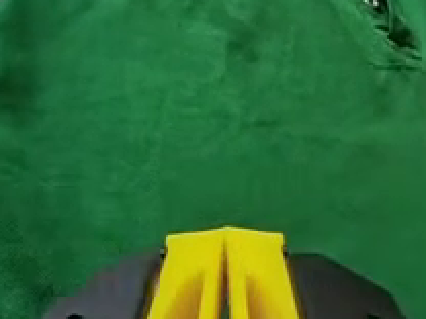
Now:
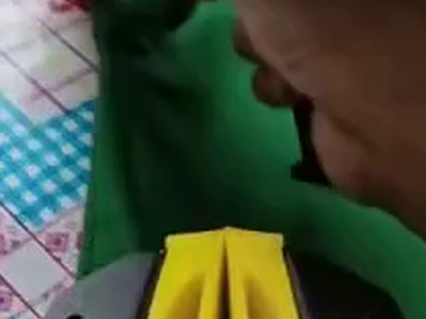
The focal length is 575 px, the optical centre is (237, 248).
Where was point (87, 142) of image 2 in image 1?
out of view
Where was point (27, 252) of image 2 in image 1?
out of view
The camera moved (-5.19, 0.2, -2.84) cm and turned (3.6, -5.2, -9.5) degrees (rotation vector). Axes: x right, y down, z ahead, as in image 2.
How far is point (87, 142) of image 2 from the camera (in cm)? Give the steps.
In image 1: out of view, so can't triangulate
Depth by eye ≈ 27.4 cm
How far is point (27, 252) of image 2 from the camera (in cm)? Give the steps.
In image 1: out of view, so can't triangulate
Depth by eye ≈ 23.6 cm
